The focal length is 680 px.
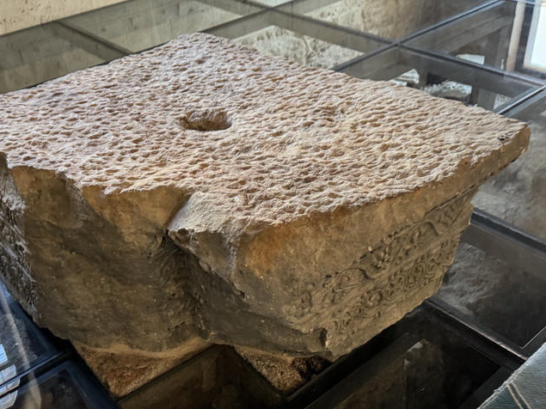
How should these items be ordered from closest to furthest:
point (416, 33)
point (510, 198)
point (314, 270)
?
point (314, 270) → point (510, 198) → point (416, 33)

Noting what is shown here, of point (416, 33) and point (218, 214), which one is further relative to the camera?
point (416, 33)

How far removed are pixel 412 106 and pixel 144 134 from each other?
28.1 inches

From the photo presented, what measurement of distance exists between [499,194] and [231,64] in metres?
1.18

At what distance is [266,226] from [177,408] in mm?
795

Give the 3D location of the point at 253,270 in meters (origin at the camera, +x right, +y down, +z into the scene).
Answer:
(-0.04, 0.13, 1.36)

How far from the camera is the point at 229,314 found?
165cm

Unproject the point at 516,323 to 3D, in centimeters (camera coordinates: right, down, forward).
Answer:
(71, 35, 207)

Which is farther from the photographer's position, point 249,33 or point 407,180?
point 249,33

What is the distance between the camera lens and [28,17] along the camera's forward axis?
425cm

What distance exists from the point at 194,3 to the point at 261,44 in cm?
96

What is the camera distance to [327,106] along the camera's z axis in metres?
1.87

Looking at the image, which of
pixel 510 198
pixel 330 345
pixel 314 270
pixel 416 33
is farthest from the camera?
pixel 416 33

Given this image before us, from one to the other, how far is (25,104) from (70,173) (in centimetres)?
50

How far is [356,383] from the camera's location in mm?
1880

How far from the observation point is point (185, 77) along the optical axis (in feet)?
6.77

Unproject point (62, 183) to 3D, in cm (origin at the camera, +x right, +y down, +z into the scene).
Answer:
(-50, -5, 158)

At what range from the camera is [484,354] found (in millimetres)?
1958

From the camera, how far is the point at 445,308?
2.12 metres

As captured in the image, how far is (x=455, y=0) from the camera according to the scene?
14.4 feet

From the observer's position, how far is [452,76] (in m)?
3.46

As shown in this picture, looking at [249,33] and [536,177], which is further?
[249,33]

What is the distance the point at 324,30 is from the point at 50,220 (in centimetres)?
272
